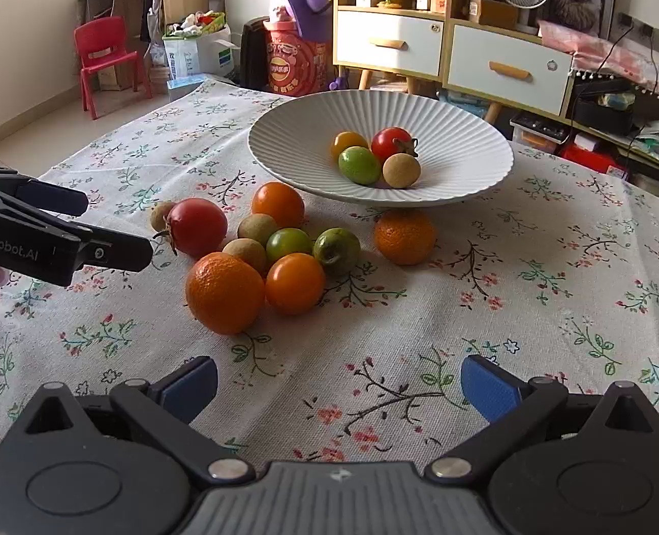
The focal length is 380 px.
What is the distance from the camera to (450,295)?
207 mm

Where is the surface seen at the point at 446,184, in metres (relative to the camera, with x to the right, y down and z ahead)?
(0.084, -0.060, 0.259)

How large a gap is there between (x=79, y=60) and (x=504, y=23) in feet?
7.892

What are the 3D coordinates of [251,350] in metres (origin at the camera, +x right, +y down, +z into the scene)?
(-0.039, 0.042, 0.184)

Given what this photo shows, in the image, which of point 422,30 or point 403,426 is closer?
point 403,426

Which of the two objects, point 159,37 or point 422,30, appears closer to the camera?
point 422,30

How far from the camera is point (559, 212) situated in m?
0.273

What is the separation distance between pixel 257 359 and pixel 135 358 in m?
0.069

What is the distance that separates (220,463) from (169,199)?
0.273m

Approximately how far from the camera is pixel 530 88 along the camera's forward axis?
889 mm

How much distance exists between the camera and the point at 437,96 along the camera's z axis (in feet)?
3.856

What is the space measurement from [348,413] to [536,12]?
129.7cm

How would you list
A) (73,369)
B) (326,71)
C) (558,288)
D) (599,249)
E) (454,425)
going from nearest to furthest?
(454,425) → (73,369) → (558,288) → (599,249) → (326,71)

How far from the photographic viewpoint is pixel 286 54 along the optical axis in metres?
1.253

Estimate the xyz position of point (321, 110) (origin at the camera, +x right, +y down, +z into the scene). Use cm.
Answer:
(-0.8, -15.0, 33.9)

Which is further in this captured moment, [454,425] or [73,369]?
[73,369]

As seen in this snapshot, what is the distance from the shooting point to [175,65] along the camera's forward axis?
4.645 ft

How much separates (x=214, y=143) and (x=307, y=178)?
162mm

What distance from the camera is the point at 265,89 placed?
143.5 cm

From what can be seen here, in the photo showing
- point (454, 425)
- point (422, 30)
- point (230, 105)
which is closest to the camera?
point (454, 425)

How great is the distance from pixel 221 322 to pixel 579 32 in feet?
3.993

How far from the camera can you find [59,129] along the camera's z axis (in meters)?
1.450

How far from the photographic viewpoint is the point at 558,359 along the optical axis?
0.170 metres
